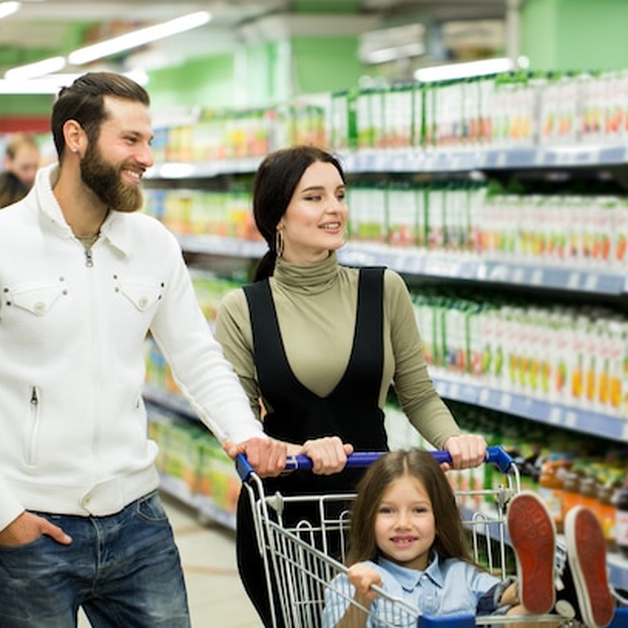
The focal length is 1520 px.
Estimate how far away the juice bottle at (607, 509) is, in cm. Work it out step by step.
Edge pixels: (617, 470), (609, 548)
Real span ≈ 25.5 cm
Span in pixels = √((617 − 609)² + (548 − 470)²) = 78 px
Distance = focal length × real span ÷ span in pixels = 1520 × 25.5 ÷ 78 = 496.9 cm
